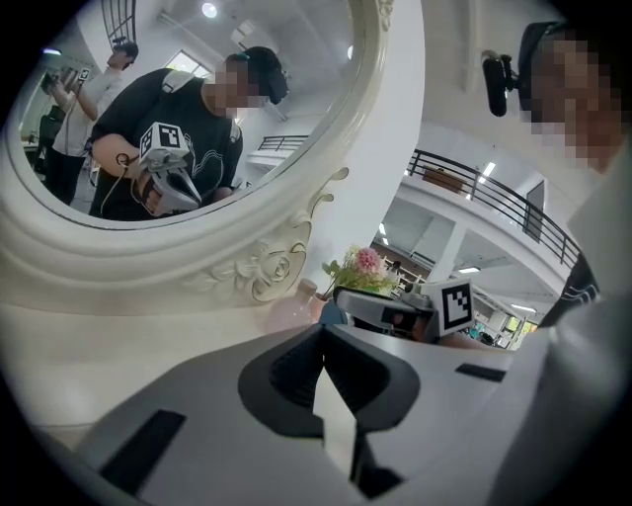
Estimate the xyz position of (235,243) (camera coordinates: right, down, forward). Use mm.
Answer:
(-99, -10, 167)

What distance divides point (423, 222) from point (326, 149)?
3.724 meters

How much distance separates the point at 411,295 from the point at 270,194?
0.245 meters

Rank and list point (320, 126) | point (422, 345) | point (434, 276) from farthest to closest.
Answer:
point (434, 276)
point (320, 126)
point (422, 345)

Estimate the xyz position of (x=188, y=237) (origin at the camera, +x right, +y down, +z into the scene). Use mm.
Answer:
(-131, -15, 123)

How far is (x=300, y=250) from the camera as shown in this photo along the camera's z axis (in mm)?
290

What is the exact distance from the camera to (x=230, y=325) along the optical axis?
7.92 inches

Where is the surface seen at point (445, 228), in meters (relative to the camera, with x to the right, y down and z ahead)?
(2.633, -0.482, 2.474)

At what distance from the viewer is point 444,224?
7.797ft

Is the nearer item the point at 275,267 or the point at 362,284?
the point at 275,267

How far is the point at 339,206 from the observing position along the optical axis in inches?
14.48

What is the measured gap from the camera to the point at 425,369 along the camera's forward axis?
44 millimetres

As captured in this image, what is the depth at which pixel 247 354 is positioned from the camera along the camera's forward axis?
0.066 meters

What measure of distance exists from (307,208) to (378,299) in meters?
0.184

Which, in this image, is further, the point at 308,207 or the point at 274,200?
the point at 308,207

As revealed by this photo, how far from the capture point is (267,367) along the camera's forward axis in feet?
0.183

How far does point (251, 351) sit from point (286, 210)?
176mm

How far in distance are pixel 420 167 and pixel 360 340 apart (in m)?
3.844

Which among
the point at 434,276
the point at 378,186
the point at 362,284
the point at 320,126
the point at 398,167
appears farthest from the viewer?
the point at 434,276

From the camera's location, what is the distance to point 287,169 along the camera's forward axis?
0.197m

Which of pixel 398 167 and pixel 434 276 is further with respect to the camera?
pixel 434 276

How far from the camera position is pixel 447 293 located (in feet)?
0.473

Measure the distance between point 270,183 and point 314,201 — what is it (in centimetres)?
8.9
